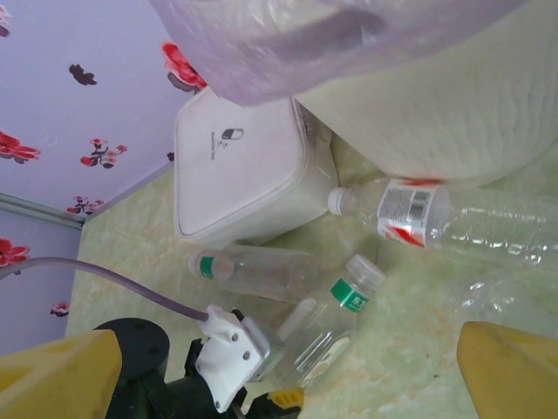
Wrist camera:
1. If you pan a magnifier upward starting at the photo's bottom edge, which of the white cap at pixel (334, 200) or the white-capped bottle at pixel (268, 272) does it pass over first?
the white-capped bottle
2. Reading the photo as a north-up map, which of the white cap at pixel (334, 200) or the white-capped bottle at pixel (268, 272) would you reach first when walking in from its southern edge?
the white-capped bottle
